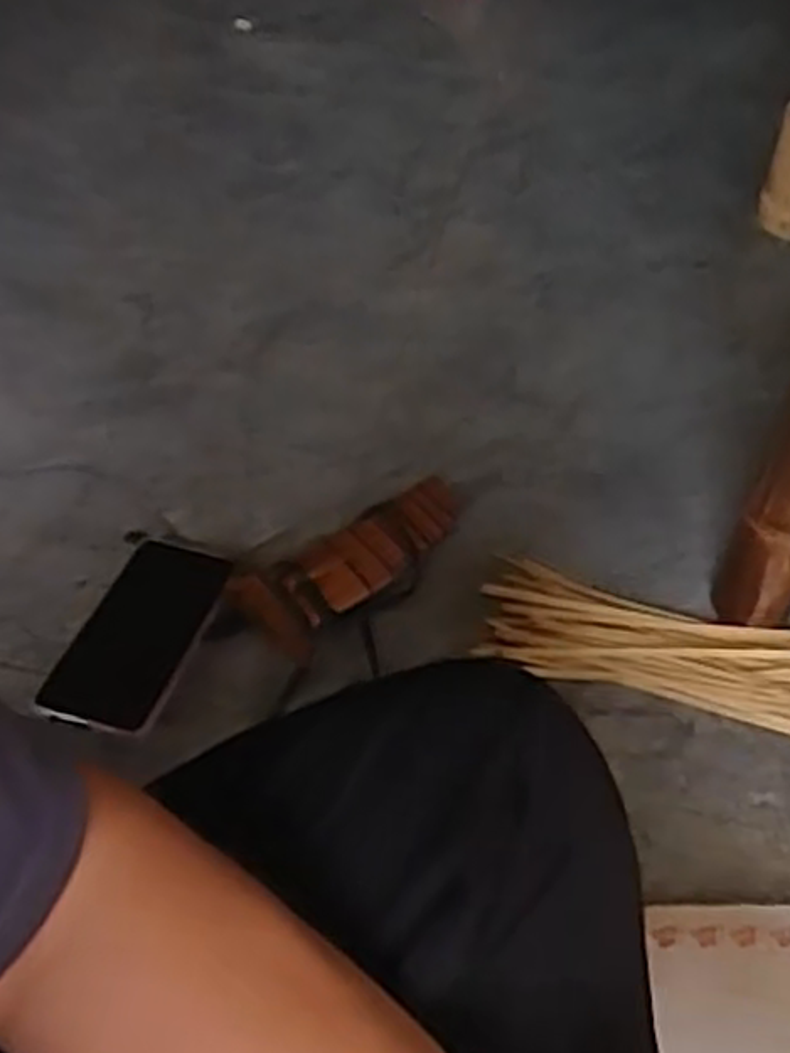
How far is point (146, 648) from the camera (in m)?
0.827
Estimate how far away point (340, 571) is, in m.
0.857
